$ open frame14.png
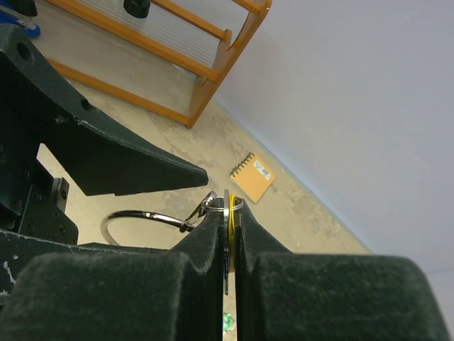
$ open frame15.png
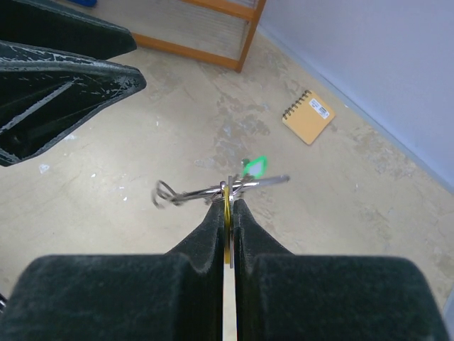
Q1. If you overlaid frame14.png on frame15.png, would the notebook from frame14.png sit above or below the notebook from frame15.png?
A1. below

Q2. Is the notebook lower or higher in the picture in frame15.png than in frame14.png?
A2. higher

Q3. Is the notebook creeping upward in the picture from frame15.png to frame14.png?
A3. no

